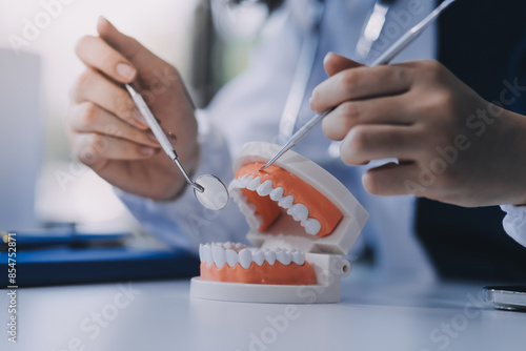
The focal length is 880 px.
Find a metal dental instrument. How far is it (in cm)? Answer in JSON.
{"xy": [204, 182], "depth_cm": 54.6}
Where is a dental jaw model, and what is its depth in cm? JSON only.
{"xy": [283, 233], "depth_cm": 53.9}
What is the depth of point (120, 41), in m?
0.58
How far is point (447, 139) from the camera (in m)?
0.46
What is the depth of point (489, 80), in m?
0.67
